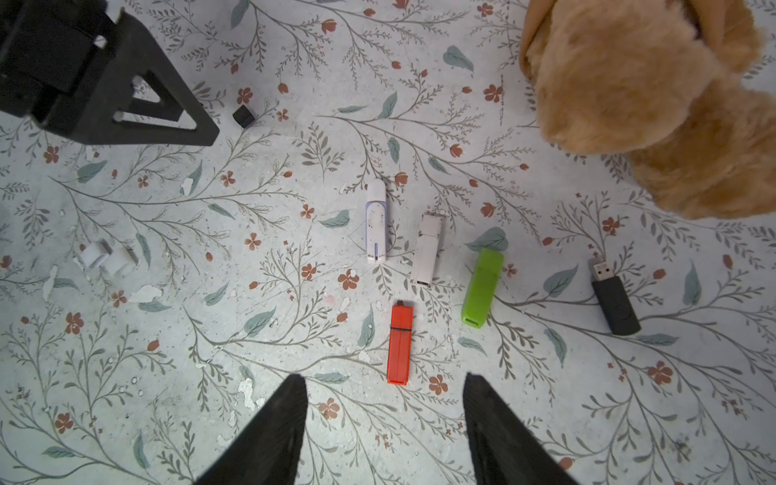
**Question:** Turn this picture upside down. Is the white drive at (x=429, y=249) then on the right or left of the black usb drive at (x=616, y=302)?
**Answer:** right

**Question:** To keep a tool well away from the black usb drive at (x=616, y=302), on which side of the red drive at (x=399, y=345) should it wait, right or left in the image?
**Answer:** left

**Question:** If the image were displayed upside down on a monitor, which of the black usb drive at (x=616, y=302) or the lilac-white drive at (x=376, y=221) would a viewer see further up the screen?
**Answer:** the black usb drive

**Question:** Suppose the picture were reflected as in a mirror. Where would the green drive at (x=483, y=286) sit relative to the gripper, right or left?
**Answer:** left

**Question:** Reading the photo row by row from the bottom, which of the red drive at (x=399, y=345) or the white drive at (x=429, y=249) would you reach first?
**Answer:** the red drive

